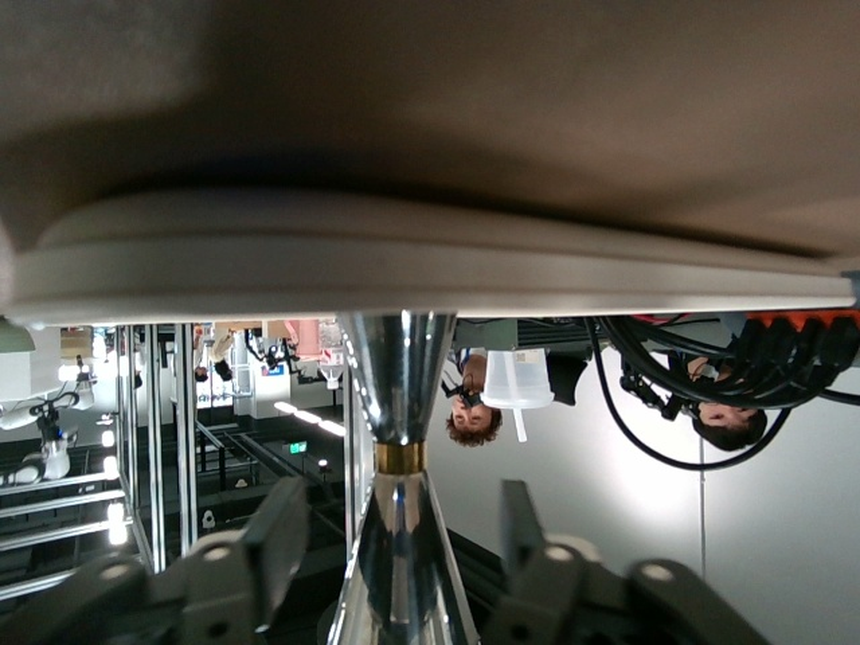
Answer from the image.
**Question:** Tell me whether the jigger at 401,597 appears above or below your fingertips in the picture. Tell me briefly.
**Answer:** In the picture, the jigger at 401,597 is below the fingertips.

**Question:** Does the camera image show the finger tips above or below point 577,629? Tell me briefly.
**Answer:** The finger tips appear above point 577,629 in the camera image.

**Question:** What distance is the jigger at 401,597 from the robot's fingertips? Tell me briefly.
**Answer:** I'd put it at 5.7 centimeters.

